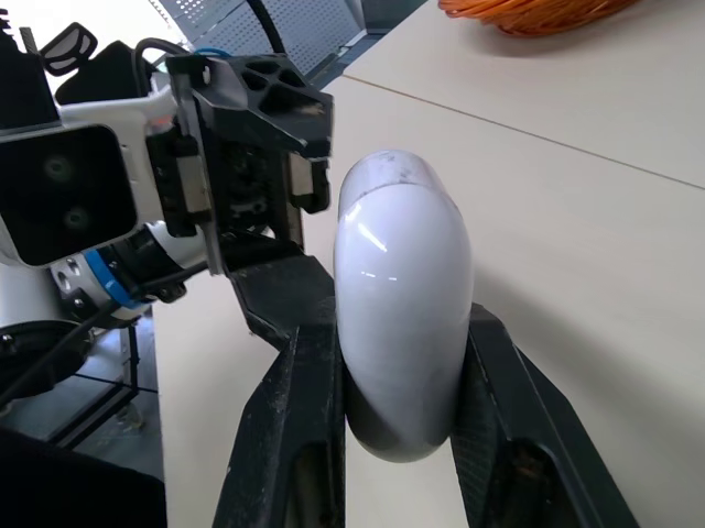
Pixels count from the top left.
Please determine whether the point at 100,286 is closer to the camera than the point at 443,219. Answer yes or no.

No

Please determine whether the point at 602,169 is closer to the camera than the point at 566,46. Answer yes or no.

Yes

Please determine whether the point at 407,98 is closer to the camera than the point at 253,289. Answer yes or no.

No

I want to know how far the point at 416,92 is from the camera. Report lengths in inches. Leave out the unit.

18.9

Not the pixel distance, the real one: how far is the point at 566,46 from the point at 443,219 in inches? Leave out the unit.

16.1

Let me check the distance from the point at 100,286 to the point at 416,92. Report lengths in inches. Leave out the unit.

14.8

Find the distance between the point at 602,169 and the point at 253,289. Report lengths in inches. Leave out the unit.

9.6

